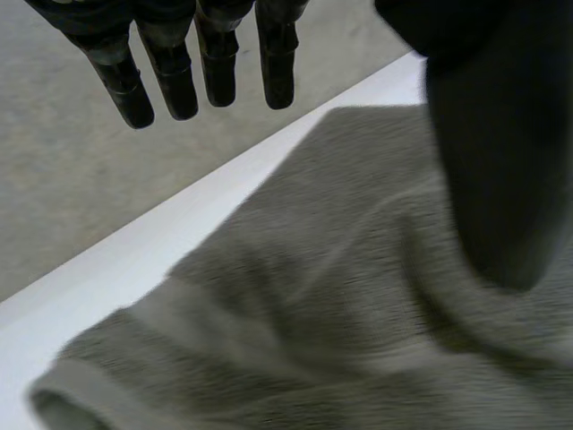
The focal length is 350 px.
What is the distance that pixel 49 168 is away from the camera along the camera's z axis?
557 millimetres

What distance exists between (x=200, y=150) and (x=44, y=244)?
0.308 meters

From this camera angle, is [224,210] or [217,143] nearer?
[224,210]

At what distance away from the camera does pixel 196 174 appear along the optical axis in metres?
0.680

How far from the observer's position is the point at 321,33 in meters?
0.757

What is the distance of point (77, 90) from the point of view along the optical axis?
553mm

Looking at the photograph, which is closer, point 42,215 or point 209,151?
point 42,215

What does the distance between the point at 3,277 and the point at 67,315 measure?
0.220 meters

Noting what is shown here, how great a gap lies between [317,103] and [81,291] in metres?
0.589

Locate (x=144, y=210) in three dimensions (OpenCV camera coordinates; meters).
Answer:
(-0.262, -0.013, 0.644)

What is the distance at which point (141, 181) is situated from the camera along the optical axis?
633 mm

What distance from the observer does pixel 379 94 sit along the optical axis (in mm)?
700

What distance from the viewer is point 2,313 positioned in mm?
524

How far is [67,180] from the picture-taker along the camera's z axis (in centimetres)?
57.3

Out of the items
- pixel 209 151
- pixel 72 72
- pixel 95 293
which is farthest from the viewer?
pixel 209 151

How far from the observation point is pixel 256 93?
27.96 inches

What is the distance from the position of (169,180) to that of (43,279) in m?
0.262

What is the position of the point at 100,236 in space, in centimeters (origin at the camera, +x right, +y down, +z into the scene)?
(-32.9, 3.3, 61.6)

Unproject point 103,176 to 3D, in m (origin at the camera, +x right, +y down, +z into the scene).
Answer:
(-0.315, -0.072, 0.599)

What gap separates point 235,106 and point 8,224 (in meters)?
0.431

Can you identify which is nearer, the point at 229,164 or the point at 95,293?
the point at 95,293

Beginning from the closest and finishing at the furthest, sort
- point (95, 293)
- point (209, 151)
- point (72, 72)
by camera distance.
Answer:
1. point (95, 293)
2. point (72, 72)
3. point (209, 151)

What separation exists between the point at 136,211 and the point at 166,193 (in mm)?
61
